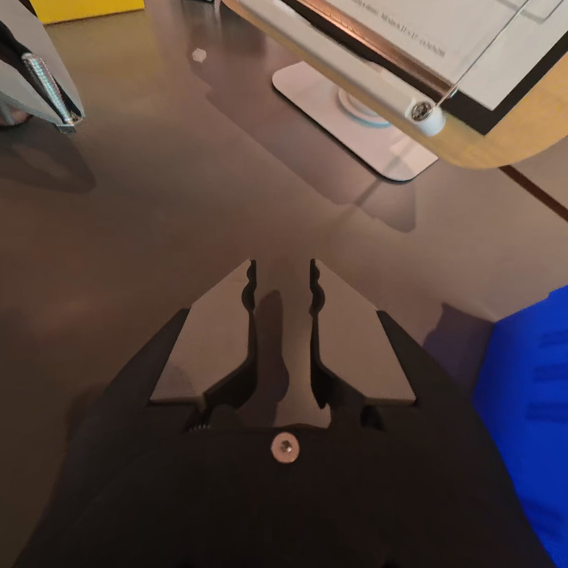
Q1. Give me the depth of the point at column 529, row 411.
A1. Approximately 130 millimeters

Q2. Need to know how much deeper the point at column 511, row 186 is than the point at column 559, row 276.
A2. Approximately 45 millimeters

Q3. Camera-wise, the point at column 498, row 376 or the point at column 536, row 297, which is closer?
A3. The point at column 498, row 376

Q4. Tell me how far it is between the point at column 498, row 376 and the point at column 126, row 283.
A4. Approximately 280 millimeters

Q5. How much distance separates the camera from the point at column 126, row 283?
A5. Approximately 185 millimeters

Q6. Quick one: depth of the point at column 268, row 406?
A6. Approximately 163 millimeters

Q7. How long would a straight line from the point at column 559, row 276 to the point at column 511, row 186 be?
A7. Approximately 117 millimeters

